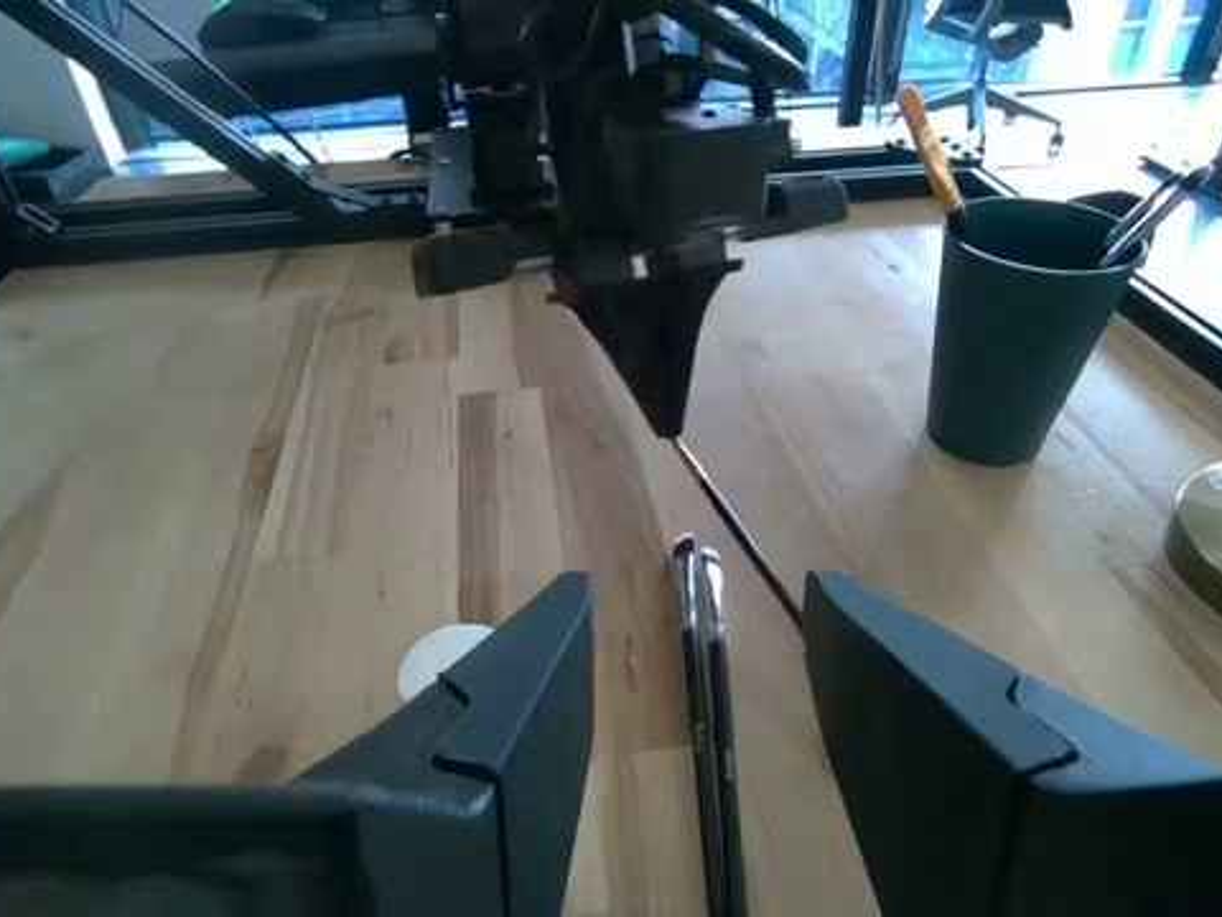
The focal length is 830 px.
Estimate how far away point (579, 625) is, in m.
0.086
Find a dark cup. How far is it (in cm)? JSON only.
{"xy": [1029, 301], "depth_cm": 33.3}
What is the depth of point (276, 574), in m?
0.345
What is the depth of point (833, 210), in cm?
35.2
